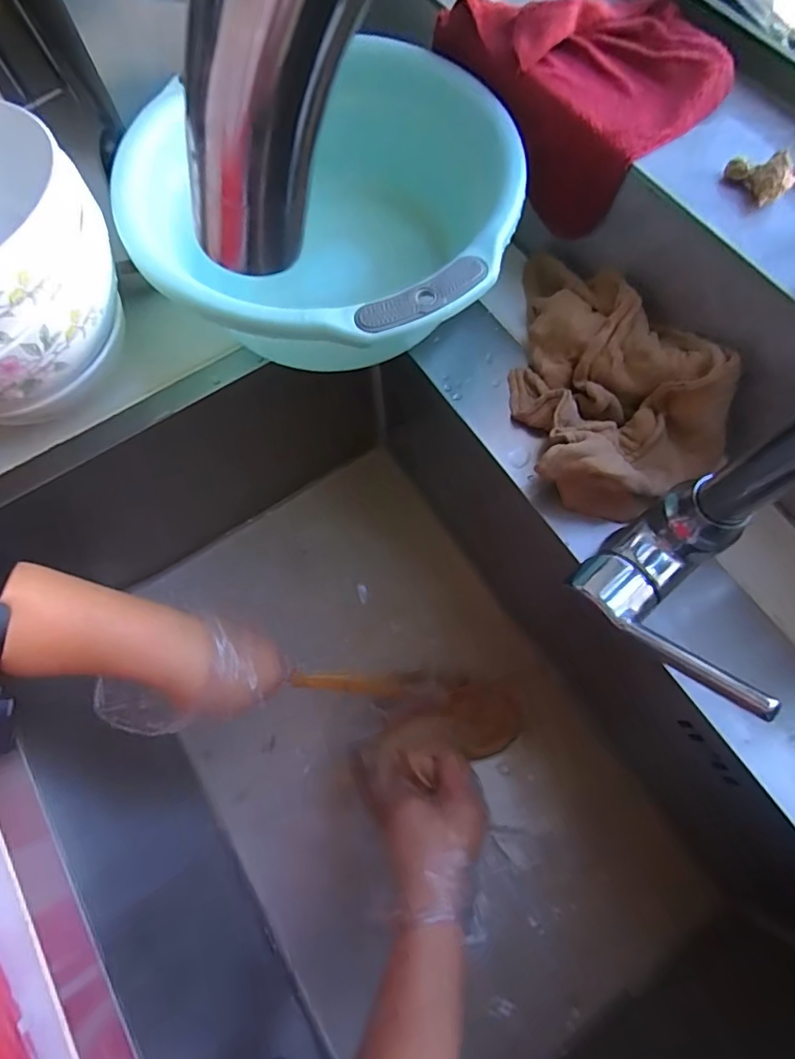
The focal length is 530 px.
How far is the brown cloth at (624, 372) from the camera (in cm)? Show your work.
Opposite edges: (614, 273), (614, 522)
Real span ≈ 16.8 cm
Span in the image = 522 − 273 = 249 px
Depth = focal length × real span / span in the image = 530 × 16.8 / 249 = 35.8 cm
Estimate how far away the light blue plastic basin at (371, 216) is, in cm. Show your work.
Opposite edges: (110, 200), (525, 200)
Real span ≈ 29.8 cm
Span in the image = 525 − 110 = 415 px
Depth = focal length × real span / span in the image = 530 × 29.8 / 415 = 38.1 cm
